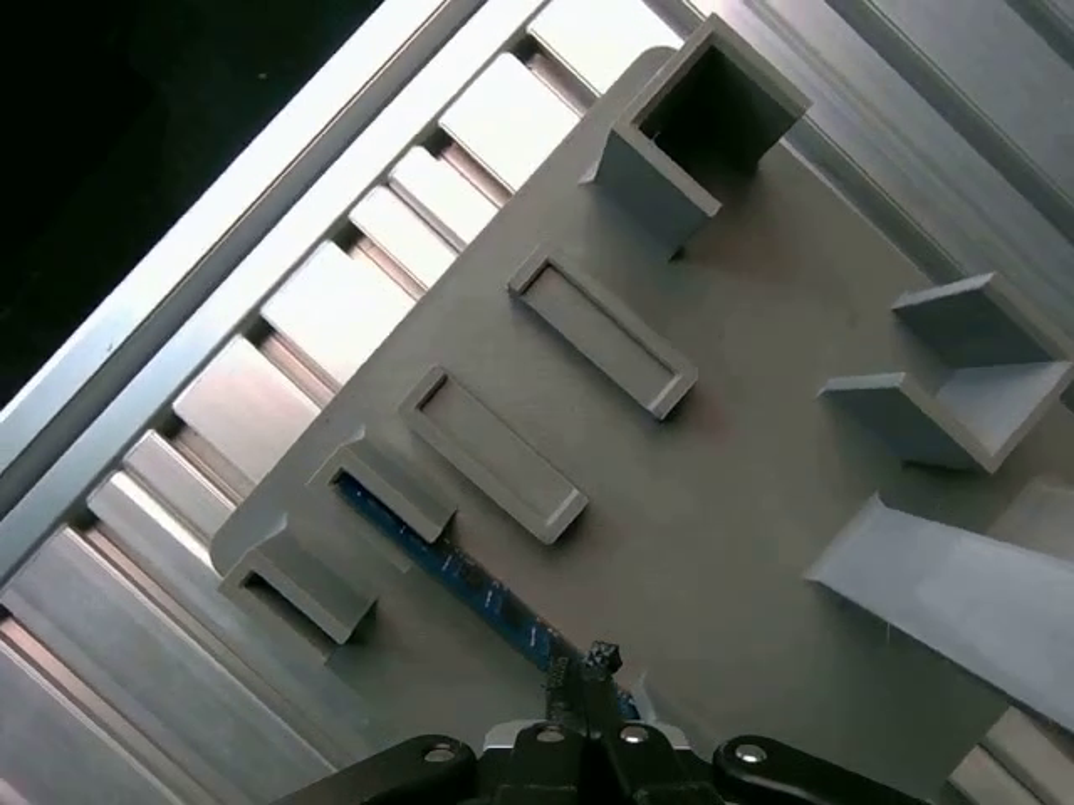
Side to side, the width of the grey holder block at pixel (442, 411) is about 18 millimetres.
Measured from the camera, the grey holder block at pixel (442, 411) is 188 millimetres away.
In the real world, the longest dimension of the grey holder block at pixel (442, 411) is about 58 millimetres.
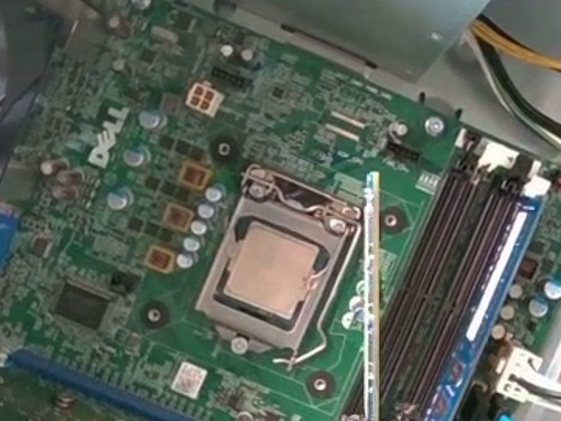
Side to side, the width of the CPU socket at pixel (282, 260) is about 50 millimetres.
Measured from the camera, the motherboard at pixel (146, 348) is 258 millimetres away.
In the real world, the longest dimension of the CPU socket at pixel (282, 260) is about 72 millimetres.
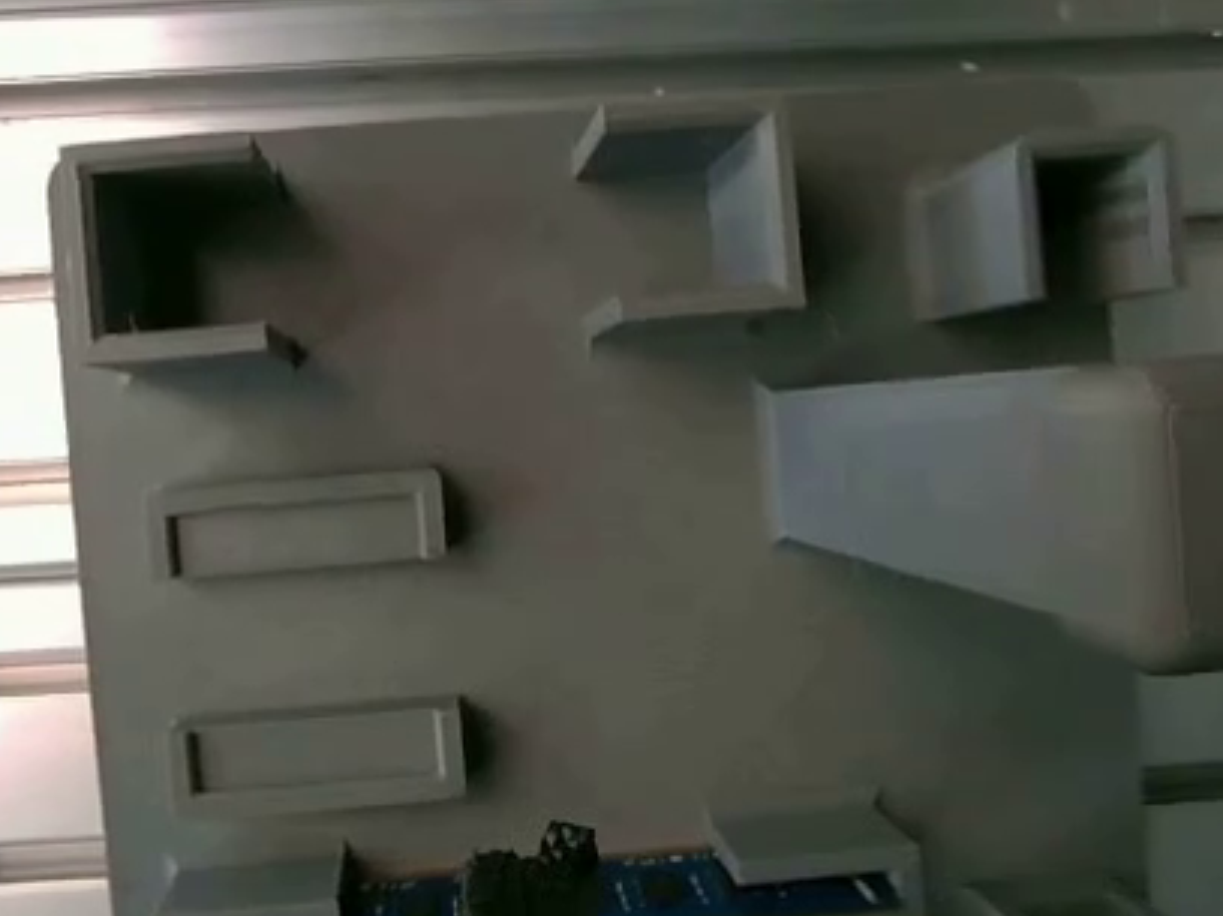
Measured from the camera, the grey holder block at pixel (1059, 217) is 230 millimetres away.
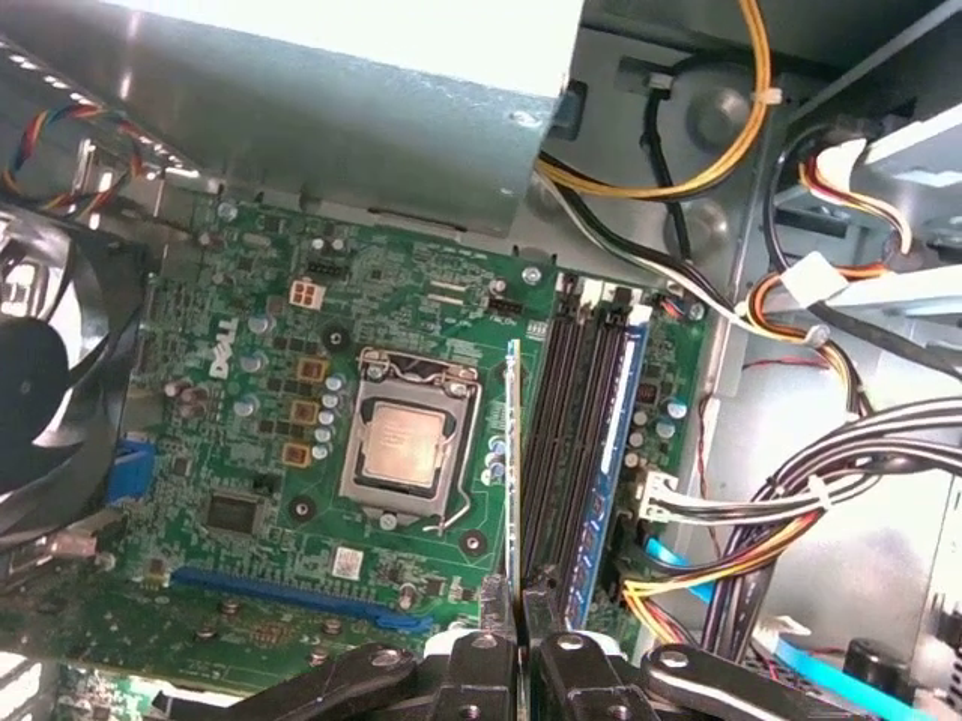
Measured from the camera, the fan at pixel (71, 278) is 177 millimetres away.
